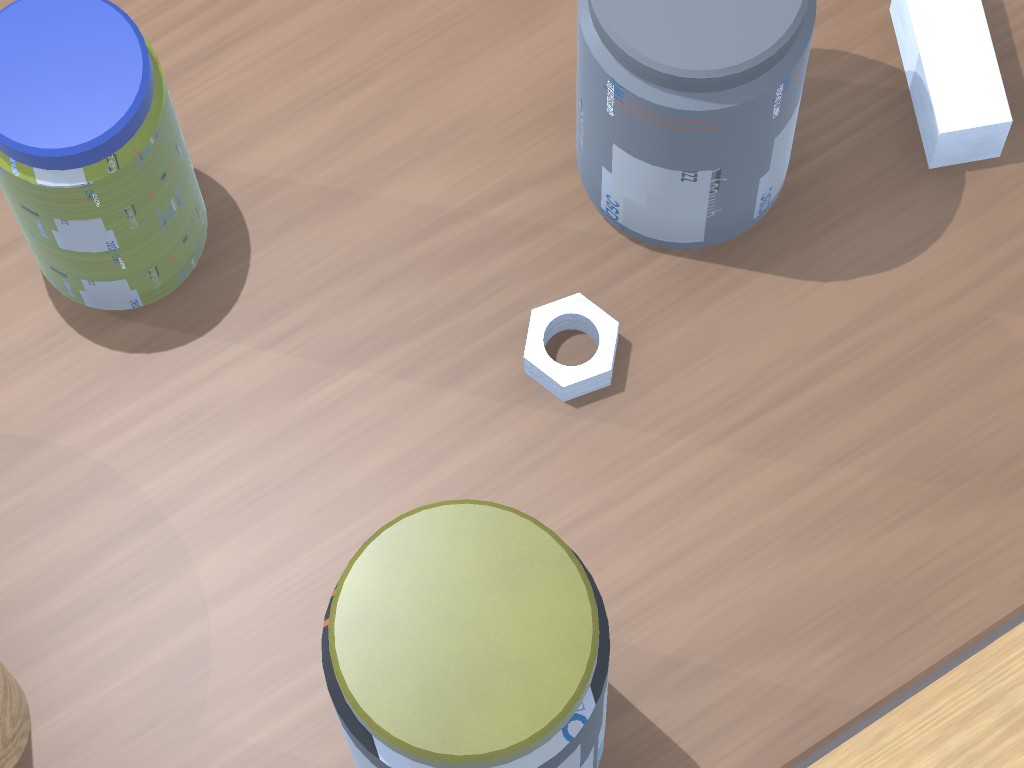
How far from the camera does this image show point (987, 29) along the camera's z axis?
1.04m

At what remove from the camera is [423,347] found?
103.6 centimetres

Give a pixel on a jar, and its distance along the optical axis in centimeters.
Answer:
(468, 644), 84.4 centimeters

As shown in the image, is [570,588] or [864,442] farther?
[864,442]

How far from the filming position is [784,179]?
1.04 metres

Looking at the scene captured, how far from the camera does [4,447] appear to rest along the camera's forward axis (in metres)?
1.03

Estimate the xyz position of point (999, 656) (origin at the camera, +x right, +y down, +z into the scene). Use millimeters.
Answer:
(297, 166, 1706)

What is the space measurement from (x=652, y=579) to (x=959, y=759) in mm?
732

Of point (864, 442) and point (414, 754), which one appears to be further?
point (864, 442)

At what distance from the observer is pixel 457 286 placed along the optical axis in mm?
1044

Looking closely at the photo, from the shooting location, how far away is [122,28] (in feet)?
3.03

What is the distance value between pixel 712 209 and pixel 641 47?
0.365ft

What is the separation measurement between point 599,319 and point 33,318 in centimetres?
21.1

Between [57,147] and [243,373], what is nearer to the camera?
[57,147]

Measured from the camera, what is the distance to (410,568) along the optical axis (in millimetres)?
852

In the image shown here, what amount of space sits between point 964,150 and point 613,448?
17.3cm

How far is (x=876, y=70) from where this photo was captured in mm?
1069

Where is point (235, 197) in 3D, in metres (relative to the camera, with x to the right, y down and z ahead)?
(-0.104, -0.070, 1.057)
